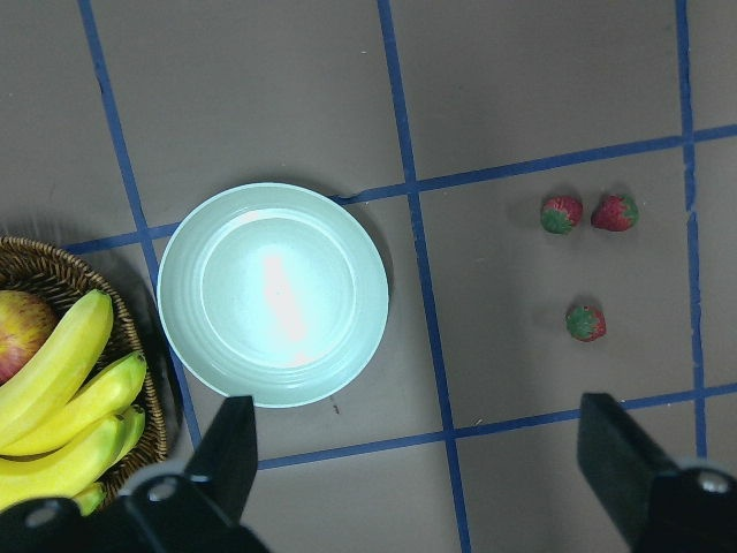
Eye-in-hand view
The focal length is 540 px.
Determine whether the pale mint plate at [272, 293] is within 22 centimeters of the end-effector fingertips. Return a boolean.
false
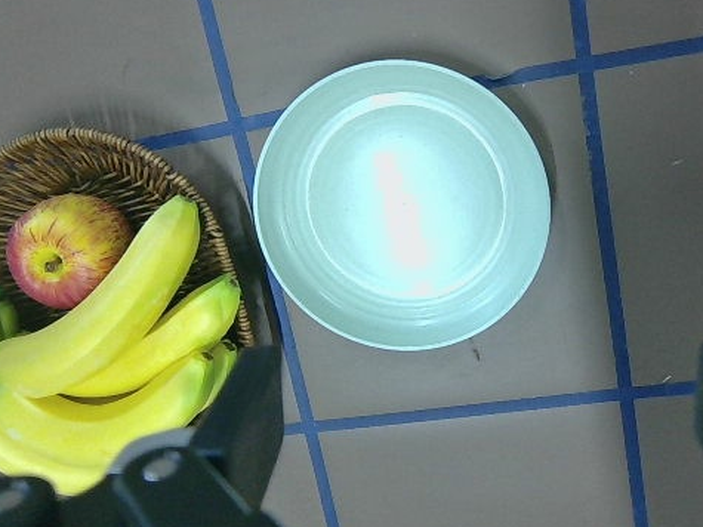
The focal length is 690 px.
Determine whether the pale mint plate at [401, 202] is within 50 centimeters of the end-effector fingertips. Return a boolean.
true
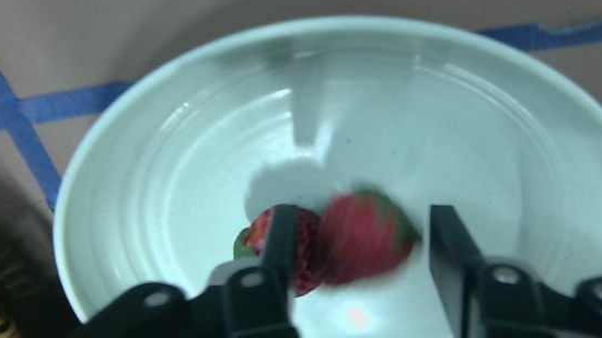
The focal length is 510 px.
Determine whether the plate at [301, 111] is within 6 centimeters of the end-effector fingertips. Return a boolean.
true
